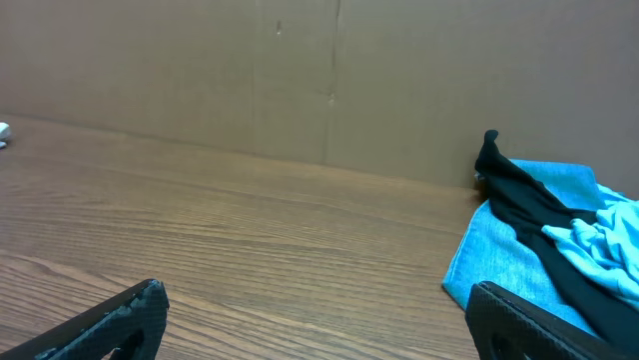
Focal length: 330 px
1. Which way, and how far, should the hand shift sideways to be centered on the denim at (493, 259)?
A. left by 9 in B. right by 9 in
B
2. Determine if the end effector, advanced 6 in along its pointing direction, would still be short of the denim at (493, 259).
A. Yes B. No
A
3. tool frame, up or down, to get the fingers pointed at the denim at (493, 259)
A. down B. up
A
